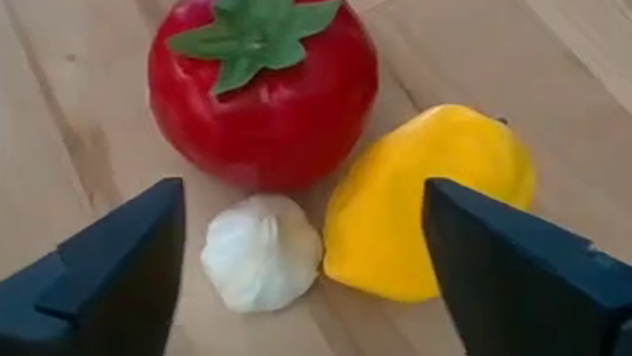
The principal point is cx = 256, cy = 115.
Operator: Using a camera-centered coordinate system with x right, y up, z backward, where is the garlic bulb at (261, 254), in inches?
Robot: [0.1, -1.6, -6.4]
